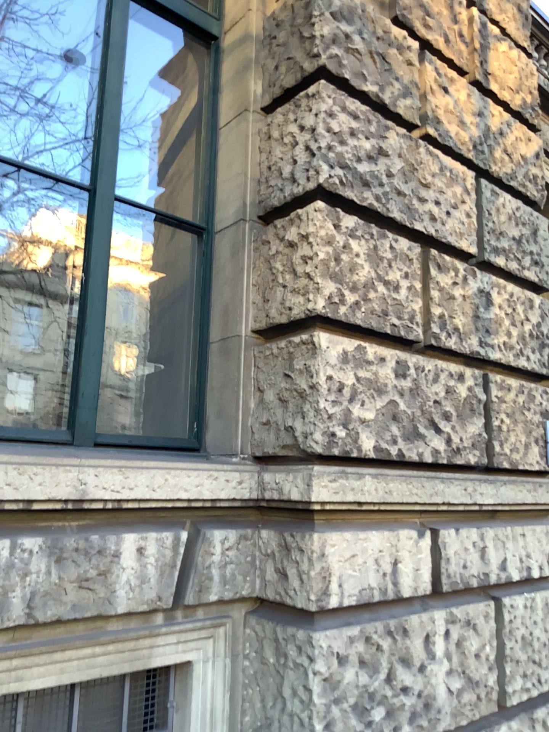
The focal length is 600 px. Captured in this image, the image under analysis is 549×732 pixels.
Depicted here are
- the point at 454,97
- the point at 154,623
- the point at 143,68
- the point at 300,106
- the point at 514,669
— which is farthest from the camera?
the point at 143,68

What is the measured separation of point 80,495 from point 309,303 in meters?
1.04

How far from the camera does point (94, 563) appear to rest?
6.05 feet

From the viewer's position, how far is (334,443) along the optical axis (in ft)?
7.25

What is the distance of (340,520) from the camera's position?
7.52 feet

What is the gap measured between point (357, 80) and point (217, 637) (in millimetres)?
2260

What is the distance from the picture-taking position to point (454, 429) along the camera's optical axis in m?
2.63

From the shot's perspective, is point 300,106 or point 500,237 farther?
point 500,237

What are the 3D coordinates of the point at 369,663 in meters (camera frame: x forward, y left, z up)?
(2.10, -0.33, -1.06)

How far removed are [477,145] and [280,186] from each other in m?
1.32

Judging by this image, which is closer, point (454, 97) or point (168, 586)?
point (168, 586)

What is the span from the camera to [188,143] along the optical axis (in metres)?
3.64

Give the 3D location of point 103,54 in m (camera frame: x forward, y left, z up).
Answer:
(2.51, 0.71, 1.26)

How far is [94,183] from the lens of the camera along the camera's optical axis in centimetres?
236

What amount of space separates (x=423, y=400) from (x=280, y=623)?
105cm

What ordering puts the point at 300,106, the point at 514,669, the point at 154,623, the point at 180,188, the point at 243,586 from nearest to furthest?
the point at 154,623
the point at 243,586
the point at 300,106
the point at 514,669
the point at 180,188

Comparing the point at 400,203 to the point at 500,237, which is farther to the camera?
the point at 500,237

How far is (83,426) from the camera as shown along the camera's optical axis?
7.31 ft

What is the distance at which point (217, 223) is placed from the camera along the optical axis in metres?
2.67

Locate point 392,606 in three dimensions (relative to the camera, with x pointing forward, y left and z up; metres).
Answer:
(2.29, -0.45, -0.94)

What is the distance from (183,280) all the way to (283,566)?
6.01 ft

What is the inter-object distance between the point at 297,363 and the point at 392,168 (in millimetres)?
1002

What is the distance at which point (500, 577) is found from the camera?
2688 mm
